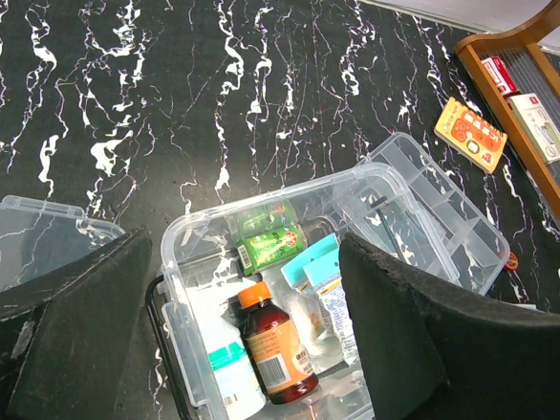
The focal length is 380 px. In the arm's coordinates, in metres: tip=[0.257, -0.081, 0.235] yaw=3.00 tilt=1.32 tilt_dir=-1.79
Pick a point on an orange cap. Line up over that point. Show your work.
Orange cap: pixel (257, 293)
Going straight down, the gripper lands at: (174, 312)
Gap right in the picture ≈ 0.068 m
Gap up in the picture ≈ 0.016 m
Picture right, in the arm's axes = (cos(yaw), sin(yaw)) = (cos(3.00), sin(3.00)) = (-0.990, 0.141)
Picture up, in the arm's axes = (-sin(yaw), cos(yaw)) = (-0.141, -0.990)
Move = gap right × picture right + gap up × picture up = 0.068 × (-0.990, 0.141) + 0.016 × (-0.141, -0.990) = (-0.070, -0.006) m
Goal = tip + move = (0.257, -0.081) + (-0.070, -0.006) = (0.187, -0.087) m
Length of the move = √((-0.070)² + (-0.006)²) = 0.070 m
Already lined up (within 0.02 m)? 0.070 ≥ 0.02, so no
